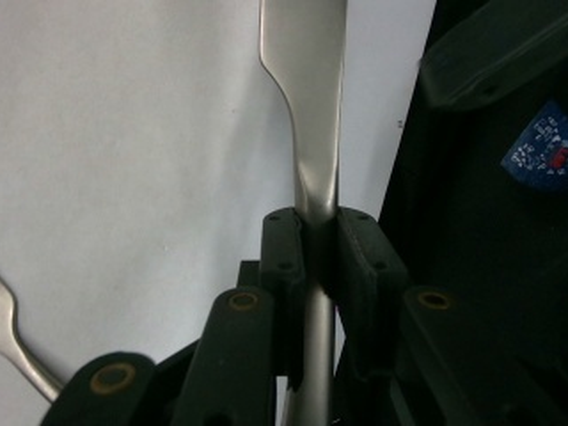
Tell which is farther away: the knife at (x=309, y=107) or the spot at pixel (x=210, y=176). The spot at pixel (x=210, y=176).
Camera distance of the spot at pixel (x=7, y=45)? Somewhere near 4.6 inches.
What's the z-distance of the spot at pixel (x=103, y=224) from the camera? Approximately 5.0 inches.
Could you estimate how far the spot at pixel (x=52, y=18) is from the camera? Around 4.8 inches.
